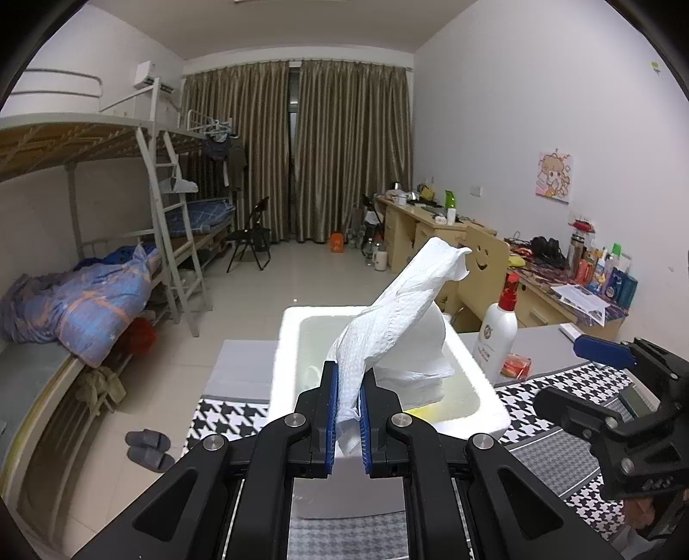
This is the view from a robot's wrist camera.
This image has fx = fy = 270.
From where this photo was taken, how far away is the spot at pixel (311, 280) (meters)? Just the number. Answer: 2.587
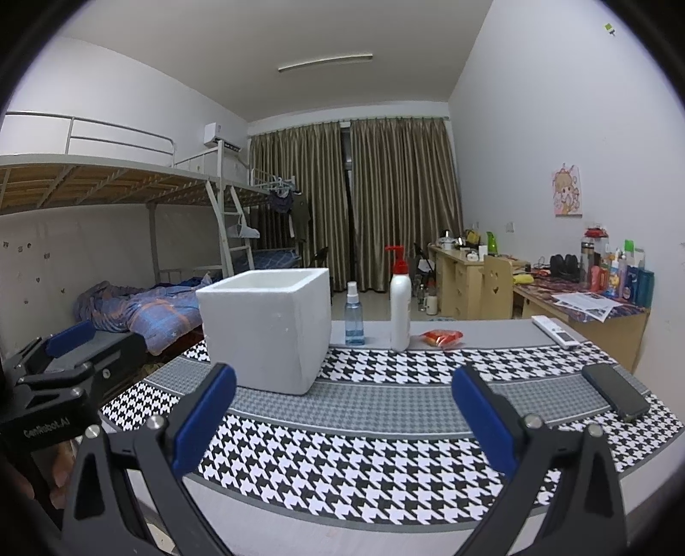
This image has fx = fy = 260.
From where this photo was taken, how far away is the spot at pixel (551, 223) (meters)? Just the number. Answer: 1.314
